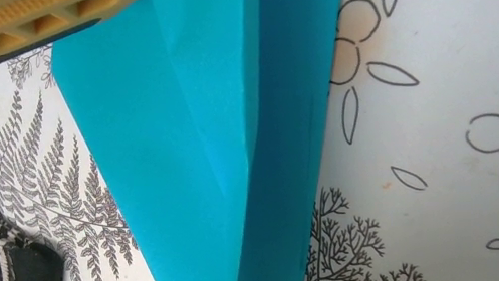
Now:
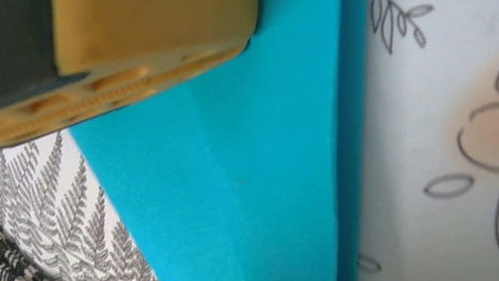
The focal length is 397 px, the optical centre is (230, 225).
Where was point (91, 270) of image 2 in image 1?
[68, 221]
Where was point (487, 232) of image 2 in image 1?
[338, 129]
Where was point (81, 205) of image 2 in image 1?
[59, 163]
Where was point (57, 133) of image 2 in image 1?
[38, 102]
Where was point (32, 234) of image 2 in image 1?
[15, 199]
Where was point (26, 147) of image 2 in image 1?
[10, 117]
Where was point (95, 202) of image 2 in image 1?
[71, 158]
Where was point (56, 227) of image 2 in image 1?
[37, 188]
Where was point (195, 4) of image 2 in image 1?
out of view
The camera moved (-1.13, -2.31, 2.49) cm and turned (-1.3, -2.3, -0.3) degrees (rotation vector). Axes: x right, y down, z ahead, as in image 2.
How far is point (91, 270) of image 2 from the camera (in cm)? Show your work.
In image 1: (68, 221)
Lens distortion: small
Corrected for the turn = (68, 221) rotated by (1.3, 2.3, 0.3) degrees = (86, 211)
Disparity in y = 211 − 270 = -59 px
Pixels from centre = 211 − 225 = -14 px
Depth = (focal length × move down − pixels from centre × move ahead) ÷ disparity = (397 × (-2.31) − (-14) × 2.49) ÷ (-59) = (-917.07 − (-34.86)) ÷ (-59) = -882.21 ÷ (-59) = 15.0 cm
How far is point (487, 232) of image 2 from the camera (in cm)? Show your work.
In image 1: (338, 129)
Lens distortion: small
Corrected for the turn = (338, 129) rotated by (1.3, 2.3, 0.3) degrees = (357, 119)
Disparity in x = 357 − 487 = -130 px
Pixels from centre = 357 − 230 = 127 px
Depth = (focal length × move right − pixels from centre × move ahead) ÷ disparity = (397 × (-1.13) − 127 × 2.49) ÷ (-130) = (-448.61 − 316.23) ÷ (-130) = -764.84 ÷ (-130) = 5.9 cm
